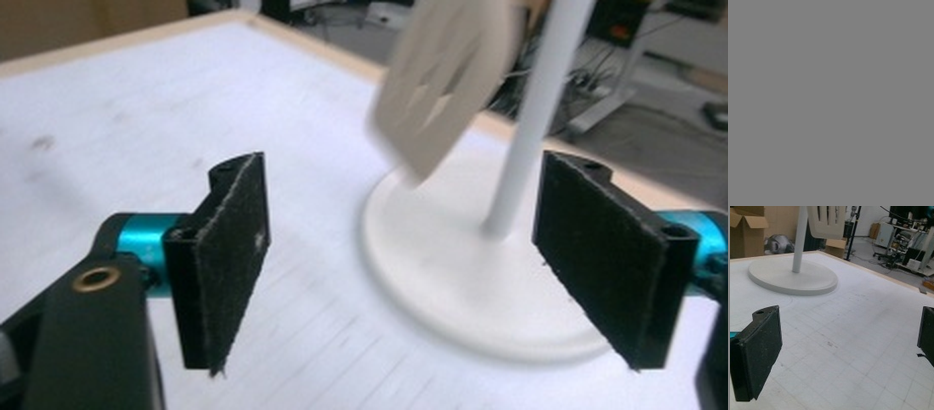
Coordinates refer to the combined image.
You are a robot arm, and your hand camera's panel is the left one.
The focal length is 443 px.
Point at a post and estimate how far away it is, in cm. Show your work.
Pixel: (548, 76)
Endpoints: (530, 72), (564, 84)
Size in the image = √((564 − 530)² + (84 − 72)²) = 36 px
True size ≈ 2.1 cm
Depth = focal length × true size ÷ size in the image = 443 × 2.1 ÷ 36 = 25.8 cm
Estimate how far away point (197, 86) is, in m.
0.528
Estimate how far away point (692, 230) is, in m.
0.068
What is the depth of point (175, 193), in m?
0.372
